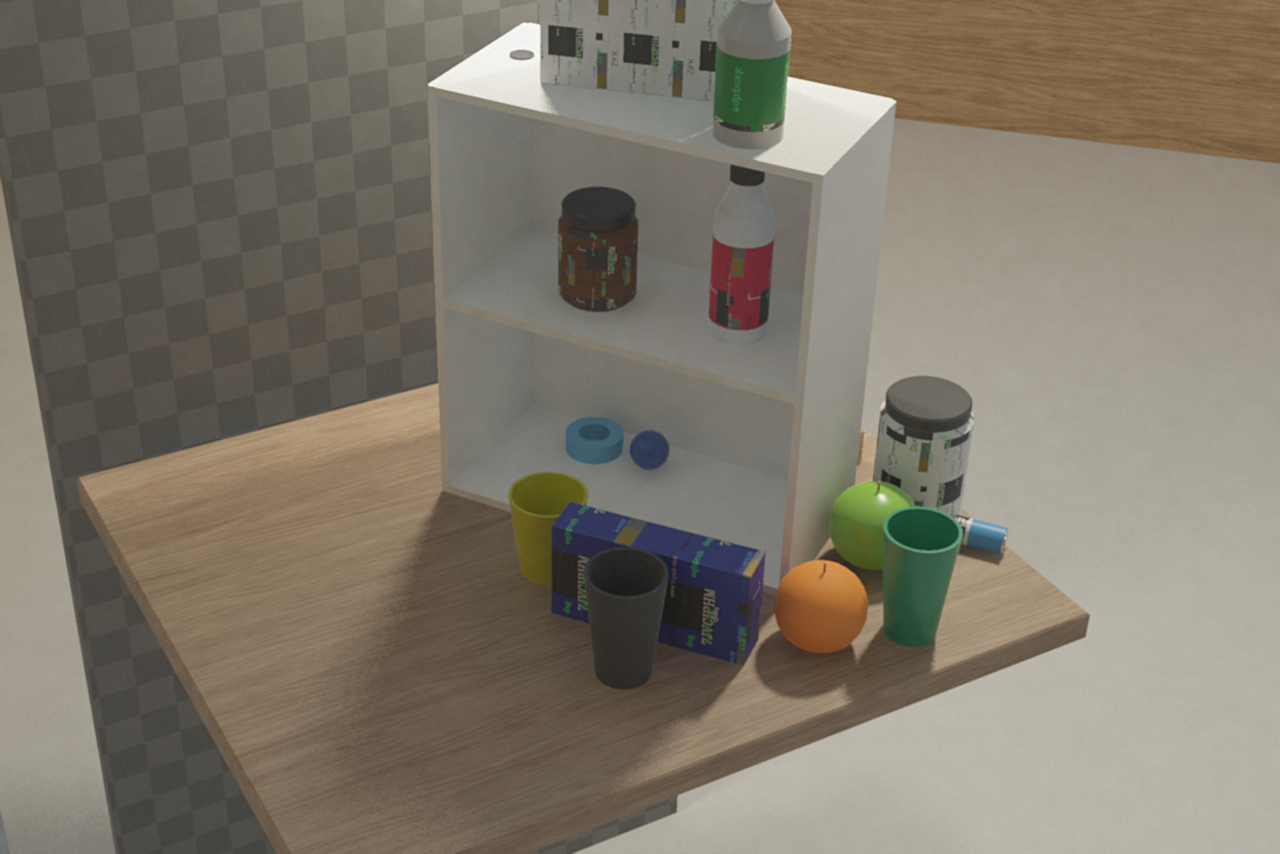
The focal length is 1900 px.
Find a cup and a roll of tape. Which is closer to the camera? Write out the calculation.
Cup: at (539, 517), depth ≈ 167.8 cm
Roll of tape: at (594, 431), depth ≈ 191.7 cm
Compare the depths: 167.8 < 191.7
Closer to the camera: cup
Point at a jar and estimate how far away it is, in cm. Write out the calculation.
Location: (597, 249)
Endpoints: (598, 187), (598, 311)
Apparent size = 311 - 187 = 124 px
Actual size ≈ 11.1 cm
Distance from the camera = focal length * actual size / apparent size = 1900 * 11.1 / 124 = 170.1 cm
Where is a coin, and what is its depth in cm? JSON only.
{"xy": [521, 54], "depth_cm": 168.4}
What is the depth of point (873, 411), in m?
3.586
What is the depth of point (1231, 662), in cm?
298.9
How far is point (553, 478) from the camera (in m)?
1.737
